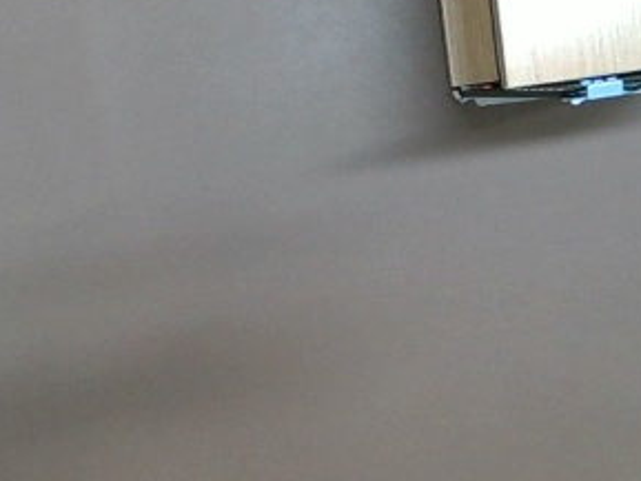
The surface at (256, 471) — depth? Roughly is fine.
66 cm
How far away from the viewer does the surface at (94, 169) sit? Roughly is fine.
61 cm
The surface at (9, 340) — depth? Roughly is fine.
63 cm
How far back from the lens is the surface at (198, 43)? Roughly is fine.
60 cm
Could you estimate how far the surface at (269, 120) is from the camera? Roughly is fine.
61 cm
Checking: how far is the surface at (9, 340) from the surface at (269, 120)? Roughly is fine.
26 cm
